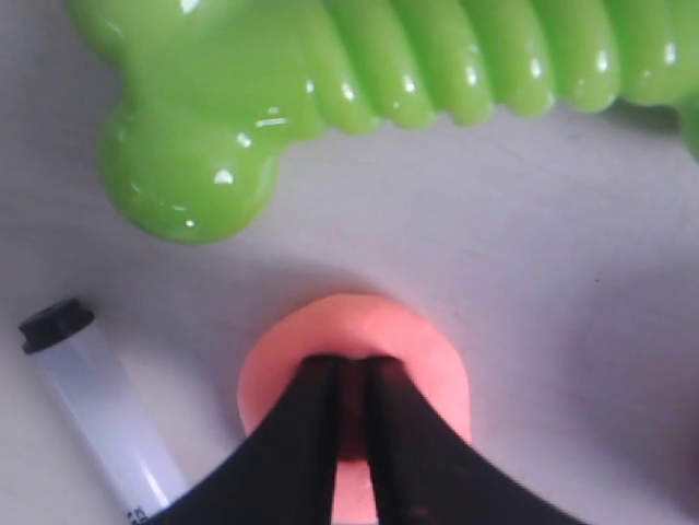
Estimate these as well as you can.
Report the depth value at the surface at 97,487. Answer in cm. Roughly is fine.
14 cm.
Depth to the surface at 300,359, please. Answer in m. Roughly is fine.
I'd estimate 0.11 m.
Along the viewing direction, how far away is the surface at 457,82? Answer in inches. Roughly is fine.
The depth is 3 in.
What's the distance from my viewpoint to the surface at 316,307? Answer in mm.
Somewhere near 115 mm.
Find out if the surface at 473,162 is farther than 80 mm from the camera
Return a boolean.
true
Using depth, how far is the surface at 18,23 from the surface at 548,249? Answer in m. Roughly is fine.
Best guess: 0.12 m.
